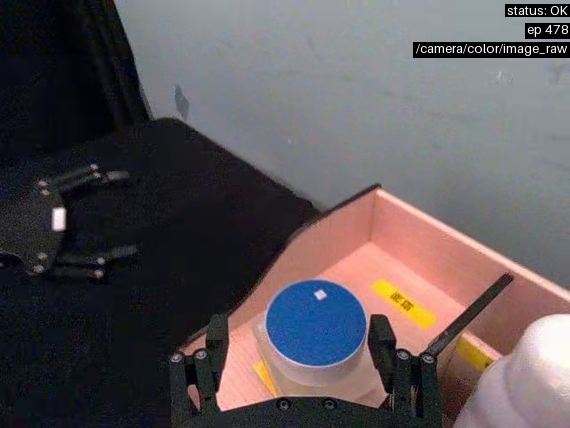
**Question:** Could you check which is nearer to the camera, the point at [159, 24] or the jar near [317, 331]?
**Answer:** jar near [317, 331]

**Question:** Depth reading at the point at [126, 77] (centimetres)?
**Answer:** 82.3

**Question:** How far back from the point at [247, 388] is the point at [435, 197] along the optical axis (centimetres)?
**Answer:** 11.5

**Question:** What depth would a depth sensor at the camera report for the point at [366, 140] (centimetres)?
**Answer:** 36.6

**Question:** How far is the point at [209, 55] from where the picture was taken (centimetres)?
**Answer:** 53.8

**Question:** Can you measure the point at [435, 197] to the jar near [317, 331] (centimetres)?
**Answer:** 21.5

